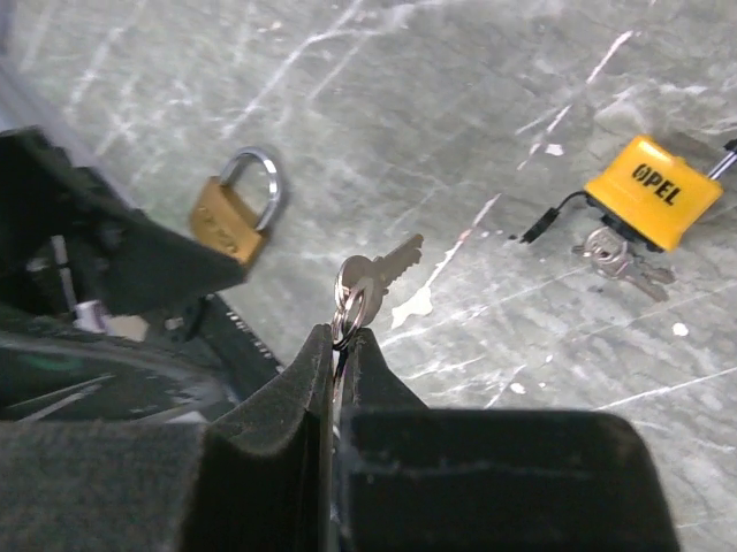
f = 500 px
Let me know how far beyond the spot at pixel 686,460 the spot at pixel 66,116 sits along the viewing direction. (in millimetres)
I'd say 225 millimeters.

Which is nearer to us in this shot, the key seen at 379,267 or the brass padlock seen at 236,213?
The key is closer to the camera.

How far is the yellow padlock seen at 653,190 from me, looking through this camera? (in millimetres)
The yellow padlock seen at 653,190 sits about 222 millimeters away.

does the camera sit more than 70 millimeters from the spot at pixel 384,376
yep

depth from camera for the spot at pixel 509,349
(in millimetres)
The camera is 304 millimeters from the spot at pixel 509,349.

